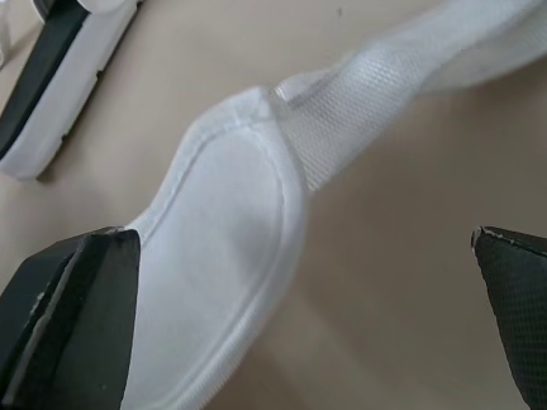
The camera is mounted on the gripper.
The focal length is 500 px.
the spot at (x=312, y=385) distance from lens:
134 millimeters
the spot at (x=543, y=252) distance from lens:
78 millimeters
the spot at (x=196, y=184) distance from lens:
125 millimeters
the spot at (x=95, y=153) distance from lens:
274 millimeters
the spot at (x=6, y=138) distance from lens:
294 millimeters
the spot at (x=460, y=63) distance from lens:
128 millimeters
